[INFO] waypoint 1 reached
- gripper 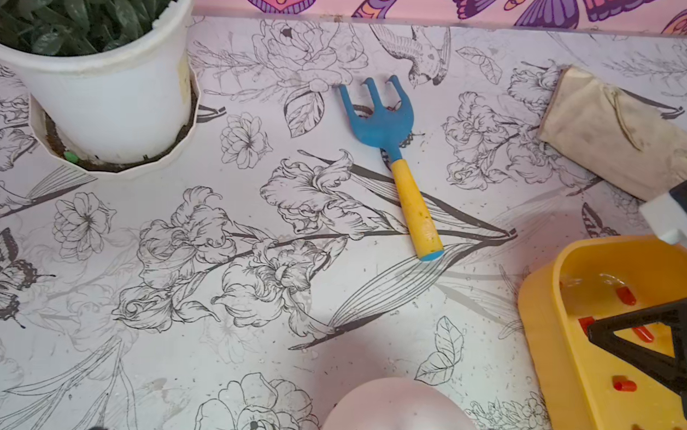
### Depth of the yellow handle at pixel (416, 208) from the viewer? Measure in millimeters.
Approx. 384 mm

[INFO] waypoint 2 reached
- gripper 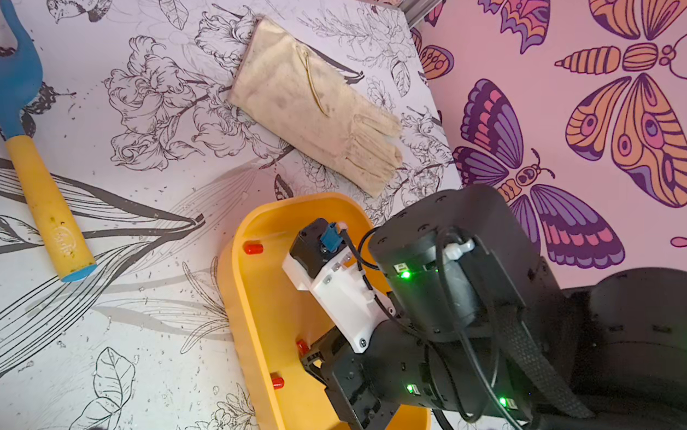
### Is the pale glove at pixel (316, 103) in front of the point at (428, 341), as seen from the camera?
No

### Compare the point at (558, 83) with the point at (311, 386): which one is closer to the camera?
The point at (311, 386)

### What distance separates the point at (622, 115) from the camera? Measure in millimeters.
Approx. 551 mm

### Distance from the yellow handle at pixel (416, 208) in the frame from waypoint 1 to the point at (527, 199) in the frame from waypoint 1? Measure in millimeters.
Approx. 151 mm

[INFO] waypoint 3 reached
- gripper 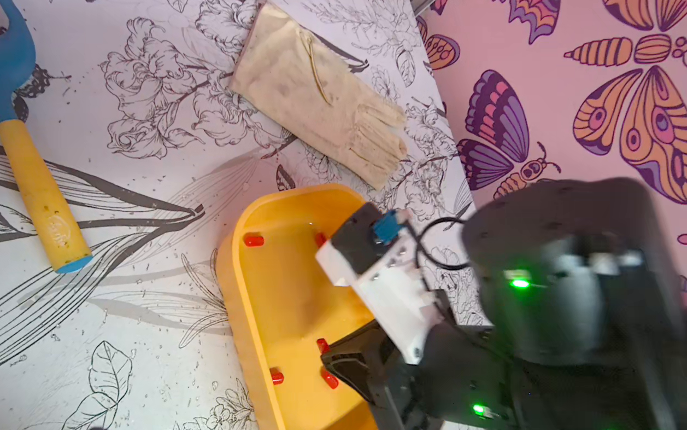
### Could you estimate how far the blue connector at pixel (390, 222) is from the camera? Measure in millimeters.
Approx. 229 mm

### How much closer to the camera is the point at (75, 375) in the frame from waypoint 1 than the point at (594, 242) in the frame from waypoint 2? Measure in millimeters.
323 mm

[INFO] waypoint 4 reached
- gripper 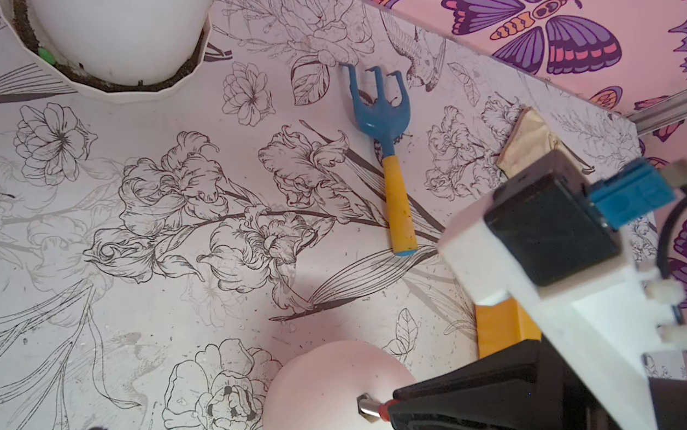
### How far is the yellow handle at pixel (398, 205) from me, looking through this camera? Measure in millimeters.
Approx. 406 mm

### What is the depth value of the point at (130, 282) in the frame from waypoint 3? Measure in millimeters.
Approx. 265 mm

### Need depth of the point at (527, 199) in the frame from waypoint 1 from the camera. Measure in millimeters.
Approx. 451 mm

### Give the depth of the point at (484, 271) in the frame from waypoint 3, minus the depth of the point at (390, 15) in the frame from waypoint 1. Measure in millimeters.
-360 mm

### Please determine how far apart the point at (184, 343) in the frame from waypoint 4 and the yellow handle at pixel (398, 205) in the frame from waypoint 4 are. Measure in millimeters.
Approx. 248 mm

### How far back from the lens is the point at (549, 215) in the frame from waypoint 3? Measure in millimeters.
Approx. 179 mm

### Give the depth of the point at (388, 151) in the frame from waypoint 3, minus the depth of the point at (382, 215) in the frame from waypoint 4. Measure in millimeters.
90 mm

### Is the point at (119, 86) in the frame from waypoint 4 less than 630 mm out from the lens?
Yes

